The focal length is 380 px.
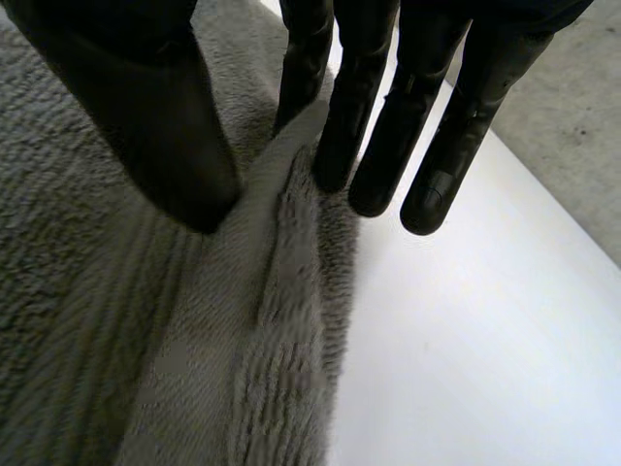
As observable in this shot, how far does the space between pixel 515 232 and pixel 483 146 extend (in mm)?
136

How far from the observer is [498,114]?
545 millimetres

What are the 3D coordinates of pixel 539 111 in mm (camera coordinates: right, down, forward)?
(314, -161, 513)

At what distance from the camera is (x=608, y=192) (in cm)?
48.8

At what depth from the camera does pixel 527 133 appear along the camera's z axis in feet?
1.733

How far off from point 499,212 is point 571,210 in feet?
0.527

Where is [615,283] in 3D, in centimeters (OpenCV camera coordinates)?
(38.6, 6.8, 47.4)

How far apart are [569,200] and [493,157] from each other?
125mm

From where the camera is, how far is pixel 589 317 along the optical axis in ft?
1.371

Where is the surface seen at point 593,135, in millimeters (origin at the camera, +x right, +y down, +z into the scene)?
(365, -120, 483)

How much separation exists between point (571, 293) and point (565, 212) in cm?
14.1

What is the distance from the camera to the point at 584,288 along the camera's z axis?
44.0 cm

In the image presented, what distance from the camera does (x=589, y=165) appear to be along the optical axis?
49.3 cm

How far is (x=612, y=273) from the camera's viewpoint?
1.594ft

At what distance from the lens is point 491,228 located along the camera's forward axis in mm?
413

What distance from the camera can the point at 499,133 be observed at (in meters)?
0.550

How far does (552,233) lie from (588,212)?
8.8 centimetres
